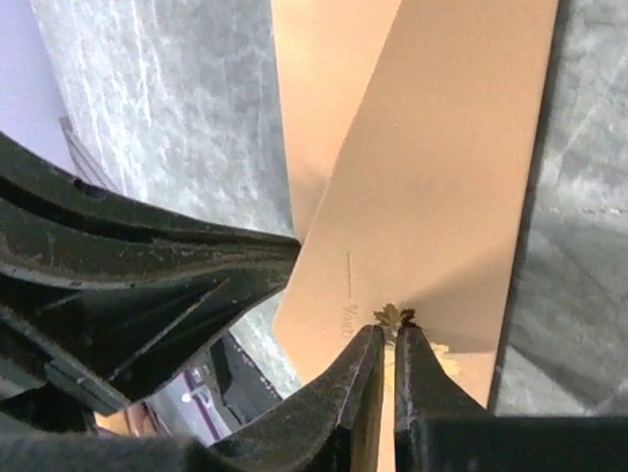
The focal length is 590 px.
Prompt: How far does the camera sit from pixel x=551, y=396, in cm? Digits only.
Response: 13.4

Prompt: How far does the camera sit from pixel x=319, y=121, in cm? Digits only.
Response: 18.8

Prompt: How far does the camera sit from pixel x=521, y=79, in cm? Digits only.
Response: 10.4

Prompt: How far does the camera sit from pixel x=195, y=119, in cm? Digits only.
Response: 29.9

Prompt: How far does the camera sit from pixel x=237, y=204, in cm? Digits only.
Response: 28.9

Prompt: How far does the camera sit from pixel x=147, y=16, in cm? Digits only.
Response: 30.8

